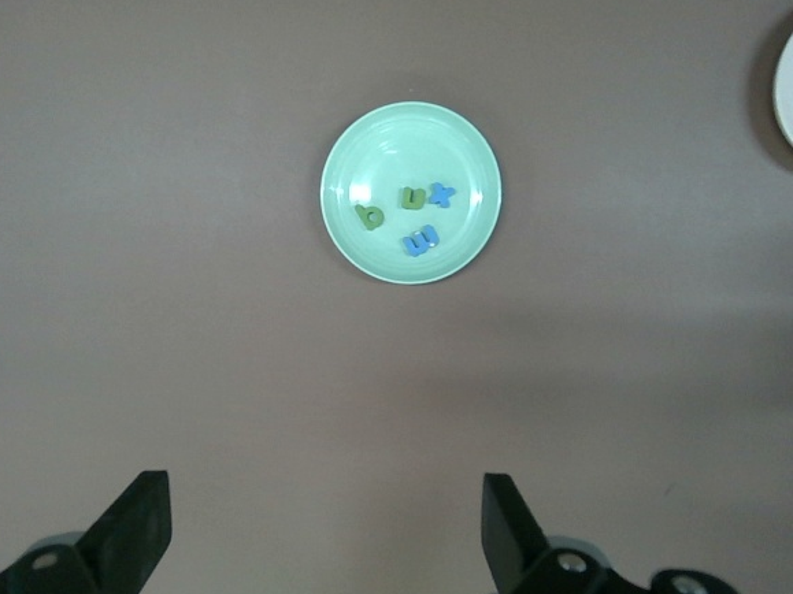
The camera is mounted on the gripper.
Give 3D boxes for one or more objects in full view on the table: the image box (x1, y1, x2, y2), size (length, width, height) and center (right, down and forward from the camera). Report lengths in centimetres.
1. mint green plate: [320, 101, 501, 285]; [19.5, 19.4, 2.1]; [1.5, -11.6, 60.6] cm

